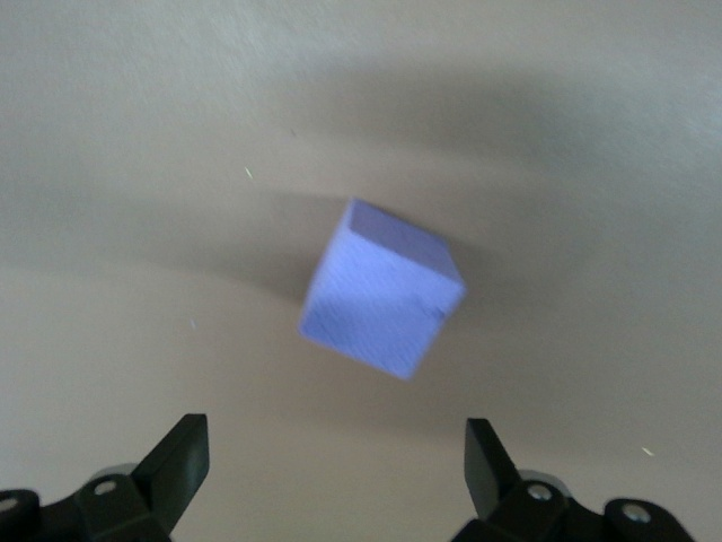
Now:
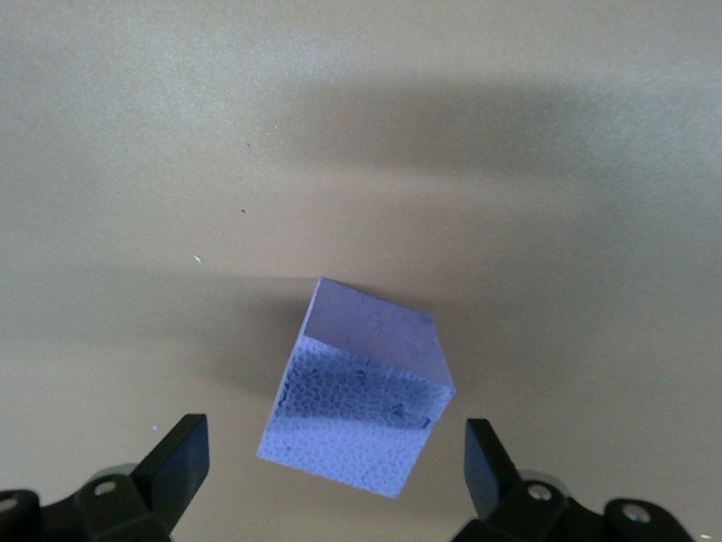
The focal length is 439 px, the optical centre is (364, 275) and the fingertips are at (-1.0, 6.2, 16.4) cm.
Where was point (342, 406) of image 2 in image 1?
[370, 292]
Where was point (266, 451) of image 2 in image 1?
[305, 328]
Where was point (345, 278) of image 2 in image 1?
[374, 200]
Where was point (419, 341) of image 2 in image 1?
[435, 253]
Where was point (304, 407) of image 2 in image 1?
[338, 289]
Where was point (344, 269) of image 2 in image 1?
[373, 191]
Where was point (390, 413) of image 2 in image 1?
[410, 303]
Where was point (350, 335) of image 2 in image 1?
[380, 237]
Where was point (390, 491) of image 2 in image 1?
[403, 373]
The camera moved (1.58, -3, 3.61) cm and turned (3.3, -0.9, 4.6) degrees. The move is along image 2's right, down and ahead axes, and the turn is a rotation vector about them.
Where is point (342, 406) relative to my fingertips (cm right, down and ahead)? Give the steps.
Same point in image 1: (370, 292)
Lens distortion: small
Corrected for the turn = (370, 292) rotated by (-3.3, 0.9, -4.6) degrees = (379, 317)
Parallax in y = 317 - 406 = -89 px
Pixels from centre = 317 - 275 = 42 px
Depth = (focal length · move down - pixels from centre · move ahead) / parallax = (439 · (-3) - 42 · 3.61) / (-89) = (-1317 - 151.62) / (-89) = -1468.62 / (-89) = 16.5 cm
Right of the camera = (x - centre x) · depth / focal length = (342 - 364) · 16.5 / 439 = -0.8 cm
Down from the camera = (y - centre y) · depth / focal length = (406 - 275) · 16.5 / 439 = 4.9 cm
Offset = (right, down, depth) - fingertips = (-0.8, 4.9, 16.5) - (-1.0, 6.2, 16.4) = (0.2, -1.3, 0.1) cm
Between the fingers? maybe
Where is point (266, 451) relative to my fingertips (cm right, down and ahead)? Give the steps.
Same point in image 1: (305, 328)
Lens distortion: small
Corrected for the turn = (305, 328) rotated by (-3.3, 0.9, -4.6) degrees = (317, 358)
Parallax in y = 358 - 451 = -93 px
Pixels from centre = 358 - 275 = 83 px
Depth = (focal length · move down - pixels from centre · move ahead) / parallax = (439 · (-3) - 83 · 3.61) / (-93) = (-1317 - 299.63) / (-93) = -1616.63 / (-93) = 17.4 cm
Right of the camera = (x - centre x) · depth / focal length = (266 - 364) · 17.4 / 439 = -3.9 cm
Down from the camera = (y - centre y) · depth / focal length = (451 - 275) · 17.4 / 439 = 7.0 cm
Offset = (right, down, depth) - fingertips = (-3.9, 7.0, 17.4) - (-1.0, 6.2, 16.4) = (-2.9, 0.8, 1.0) cm
Between the fingers? maybe
